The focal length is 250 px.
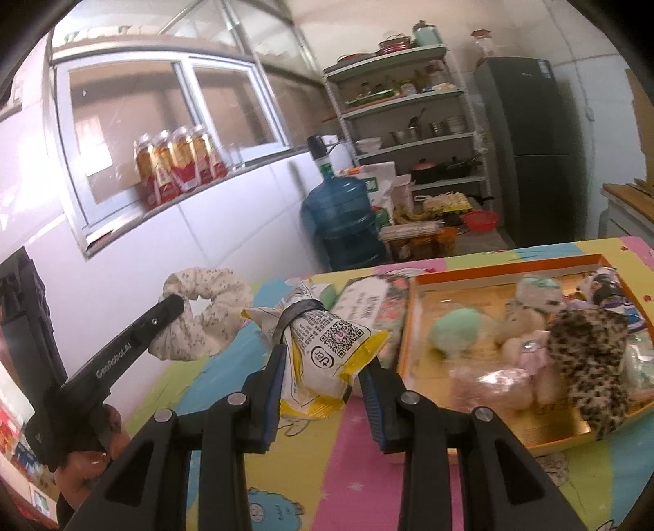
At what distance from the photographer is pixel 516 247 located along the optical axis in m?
1.55

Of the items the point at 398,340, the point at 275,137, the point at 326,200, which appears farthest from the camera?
the point at 275,137

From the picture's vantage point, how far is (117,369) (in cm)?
9.9

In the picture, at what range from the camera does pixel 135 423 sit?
0.929 feet

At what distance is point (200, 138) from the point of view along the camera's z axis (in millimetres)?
548

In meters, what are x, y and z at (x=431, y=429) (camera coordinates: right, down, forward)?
(0.031, 0.042, 0.059)

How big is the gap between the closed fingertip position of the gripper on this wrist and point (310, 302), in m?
0.03

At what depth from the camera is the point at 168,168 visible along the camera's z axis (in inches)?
18.04

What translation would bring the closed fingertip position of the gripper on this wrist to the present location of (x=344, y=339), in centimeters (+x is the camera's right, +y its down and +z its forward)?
(0.7, -1.4, -2.6)

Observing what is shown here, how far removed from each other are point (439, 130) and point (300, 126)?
111.9cm

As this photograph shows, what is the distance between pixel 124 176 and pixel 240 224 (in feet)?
1.22

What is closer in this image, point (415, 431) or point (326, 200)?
point (415, 431)

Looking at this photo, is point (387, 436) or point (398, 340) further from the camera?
point (398, 340)

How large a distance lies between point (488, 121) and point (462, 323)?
2.17 meters

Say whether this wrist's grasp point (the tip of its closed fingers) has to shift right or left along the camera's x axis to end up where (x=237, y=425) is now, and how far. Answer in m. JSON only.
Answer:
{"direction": "left", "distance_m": 0.028}

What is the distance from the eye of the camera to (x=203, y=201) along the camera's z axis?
1.865 feet

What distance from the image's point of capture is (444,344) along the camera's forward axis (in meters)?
0.21

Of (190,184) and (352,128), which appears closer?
(190,184)

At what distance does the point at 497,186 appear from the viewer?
1.63m

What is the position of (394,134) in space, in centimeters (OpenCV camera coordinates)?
(55.0, -118.4, 166.0)

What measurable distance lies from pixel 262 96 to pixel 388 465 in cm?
141.3

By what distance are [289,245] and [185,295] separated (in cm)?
71.5

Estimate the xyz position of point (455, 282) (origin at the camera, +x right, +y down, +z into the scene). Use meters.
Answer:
(0.169, -0.003, 0.293)

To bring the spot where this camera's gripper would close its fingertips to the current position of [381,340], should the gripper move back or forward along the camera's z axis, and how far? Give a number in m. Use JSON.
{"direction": "back", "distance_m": 0.026}

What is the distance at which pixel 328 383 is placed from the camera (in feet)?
0.32

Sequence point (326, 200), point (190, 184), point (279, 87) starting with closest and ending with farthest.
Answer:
1. point (190, 184)
2. point (326, 200)
3. point (279, 87)

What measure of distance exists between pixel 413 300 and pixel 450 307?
0.05 metres
